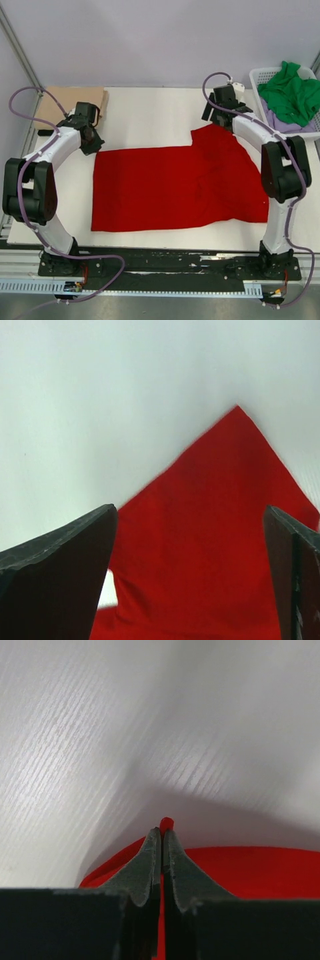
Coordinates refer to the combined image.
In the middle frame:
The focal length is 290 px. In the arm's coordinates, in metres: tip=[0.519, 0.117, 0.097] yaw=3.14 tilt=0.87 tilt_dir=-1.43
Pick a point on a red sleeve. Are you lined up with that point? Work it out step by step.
Red sleeve: pixel (211, 493)
Spot straight below the gripper: (206, 500)
Error right in the image ≈ 0.004 m
Error up in the image ≈ 0.005 m
Image right, in the arm's axes = (cos(yaw), sin(yaw)) = (cos(3.14), sin(3.14)) = (-1.000, 0.002)
Image up, in the arm's axes = (-sin(yaw), cos(yaw)) = (-0.002, -1.000)
Move = error right × image right + error up × image up = 0.004 × (-1.000, 0.002) + 0.005 × (-0.002, -1.000) = (-0.004, -0.005) m
Target = tip + move = (0.519, 0.117) + (-0.004, -0.005) = (0.515, 0.112) m
Length of the move = √((-0.004)² + (-0.005)²) = 0.006 m
Lined up (within 0.02 m)? 0.006 < 0.02, so yes
